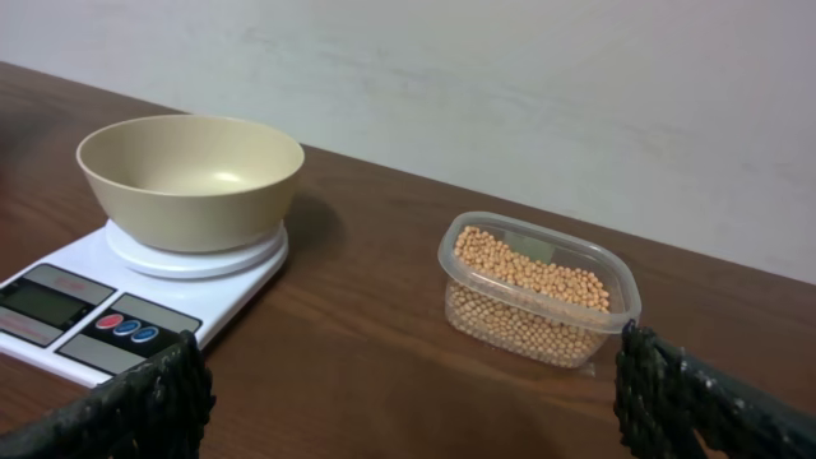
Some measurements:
Which way should the end effector shift to line up with the white scale at x=100, y=304, left or right? Reply in plain English.
Answer: The white scale at x=100, y=304? left.
How far apart are the fingertips and the bowl at x=191, y=174? (in m) Reply in plain English.
Answer: That's about 0.377 metres.
How much more must the gripper move forward for its fingers to be level with the white scale at x=100, y=304? (in m) Reply in plain English.
Answer: Something like 0.167 metres.
